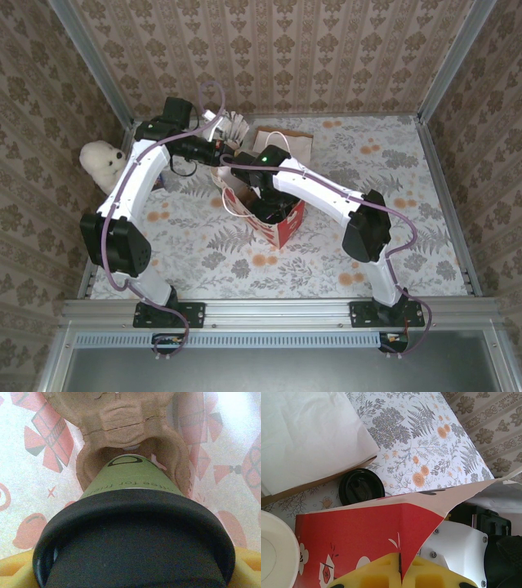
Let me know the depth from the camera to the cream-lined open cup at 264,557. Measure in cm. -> Roughly 22.9 centimetres from the viewpoint.
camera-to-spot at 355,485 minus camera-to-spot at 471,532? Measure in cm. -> My estimate is 19.4 centimetres.
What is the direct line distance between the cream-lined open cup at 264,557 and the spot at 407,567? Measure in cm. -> Somewhere around 23.3 centimetres.
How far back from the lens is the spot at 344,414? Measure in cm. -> That's 34.7 centimetres.
